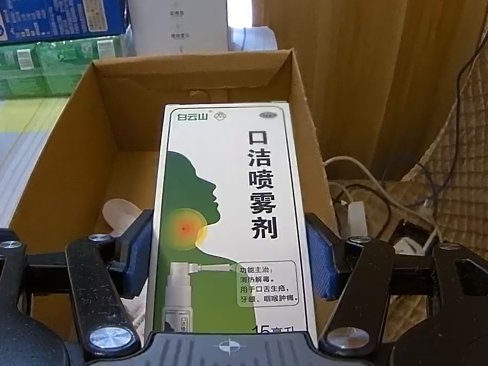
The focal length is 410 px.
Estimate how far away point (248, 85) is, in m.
0.413
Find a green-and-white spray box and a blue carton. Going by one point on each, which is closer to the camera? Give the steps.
Green-and-white spray box: pixel (228, 265), depth: about 11.7 cm
Blue carton: pixel (81, 4), depth: about 48.7 cm
Depths: 11.7 < 48.7
Answer: green-and-white spray box
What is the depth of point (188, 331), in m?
0.105
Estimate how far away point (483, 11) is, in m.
0.696
